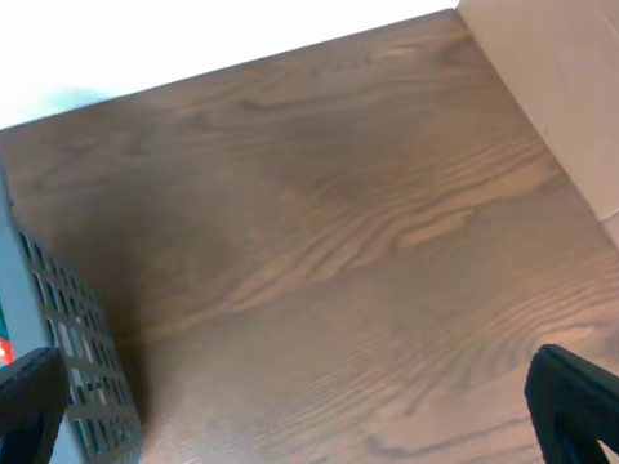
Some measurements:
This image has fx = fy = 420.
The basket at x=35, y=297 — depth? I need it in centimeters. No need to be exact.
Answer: That's 22cm.
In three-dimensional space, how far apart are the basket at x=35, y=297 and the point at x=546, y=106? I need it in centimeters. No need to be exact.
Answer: They're about 64cm apart.
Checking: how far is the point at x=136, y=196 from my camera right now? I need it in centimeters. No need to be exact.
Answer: That's 55cm.
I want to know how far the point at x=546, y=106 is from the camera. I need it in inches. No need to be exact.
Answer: About 23in.
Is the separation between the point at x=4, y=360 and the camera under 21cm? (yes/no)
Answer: no
